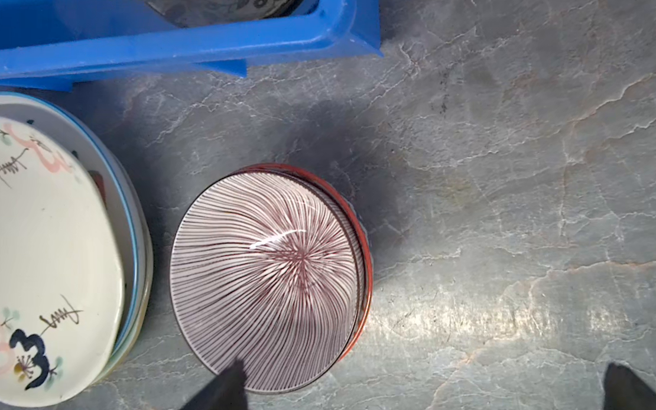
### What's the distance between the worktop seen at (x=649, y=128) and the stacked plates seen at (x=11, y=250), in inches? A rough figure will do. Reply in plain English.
The distance is about 18 inches.

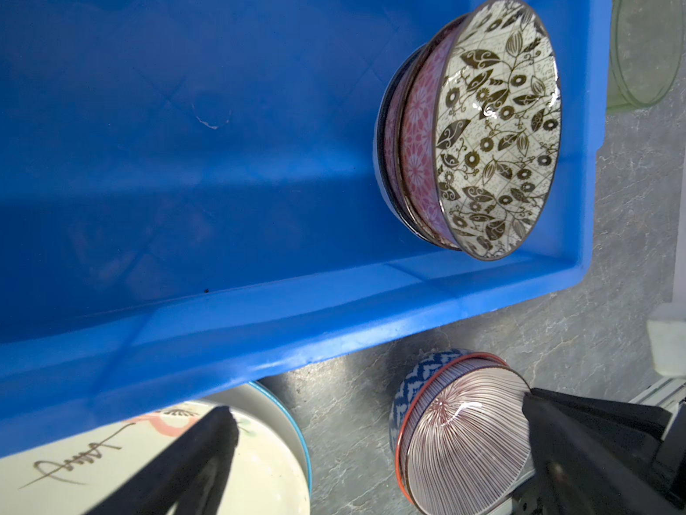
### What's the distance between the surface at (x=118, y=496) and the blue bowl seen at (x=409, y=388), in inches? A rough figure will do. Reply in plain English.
The distance is about 8 inches.

